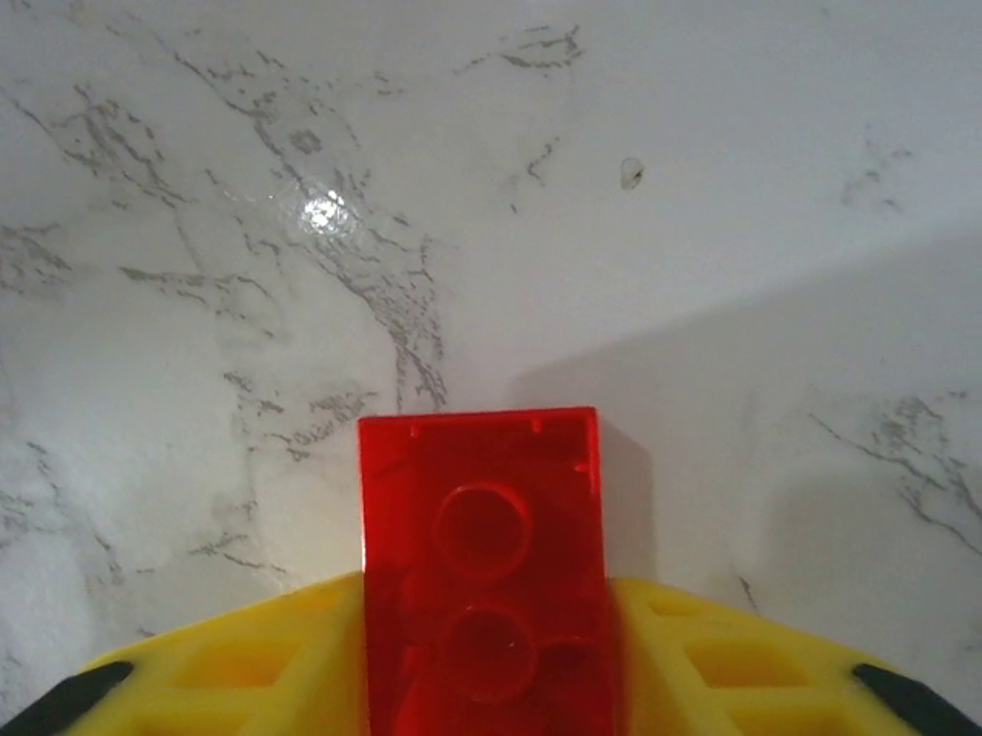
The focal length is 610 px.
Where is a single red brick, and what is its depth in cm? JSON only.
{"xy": [484, 568], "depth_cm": 8.2}
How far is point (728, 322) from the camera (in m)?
0.097
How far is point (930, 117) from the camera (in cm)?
9.5
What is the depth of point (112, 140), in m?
0.111
